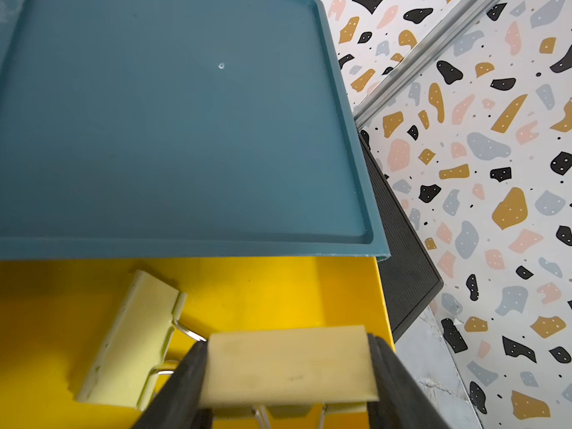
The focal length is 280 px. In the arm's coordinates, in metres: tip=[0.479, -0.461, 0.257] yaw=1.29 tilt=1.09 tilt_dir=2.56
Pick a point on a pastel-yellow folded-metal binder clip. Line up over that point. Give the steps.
Pastel-yellow folded-metal binder clip: at (282, 358)
Going straight down, the gripper lands at: (289, 353)
Offset right in the picture ≈ -0.011 m
Offset up in the picture ≈ -0.002 m
Picture right, in the arm's axes = (cos(yaw), sin(yaw)) = (cos(1.29), sin(1.29)) = (0.277, 0.961)
Picture up, in the arm's axes = (-sin(yaw), cos(yaw)) = (-0.961, 0.277)
Move = offset right × picture right + offset up × picture up = -0.011 × (0.277, 0.961) + (-0.002) × (-0.961, 0.277) = (-0.001, -0.011) m
Goal = tip + move = (0.479, -0.461) + (-0.001, -0.011) = (0.478, -0.472) m
Distance to move = √((-0.001)² + (-0.011)²) = 0.011 m
Lined up already (within 0.02 m)? 0.011 < 0.02, so yes
